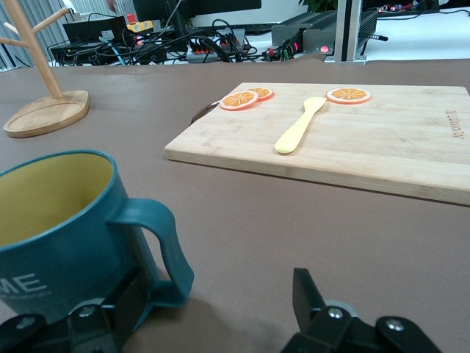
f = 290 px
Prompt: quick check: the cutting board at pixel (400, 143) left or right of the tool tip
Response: Looks like right.

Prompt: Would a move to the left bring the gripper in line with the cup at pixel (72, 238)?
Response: yes

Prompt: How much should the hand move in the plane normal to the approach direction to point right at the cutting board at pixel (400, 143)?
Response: Move the gripper 17.6 cm to the right and 8.8 cm up.

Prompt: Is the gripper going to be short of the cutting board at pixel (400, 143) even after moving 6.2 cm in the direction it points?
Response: yes

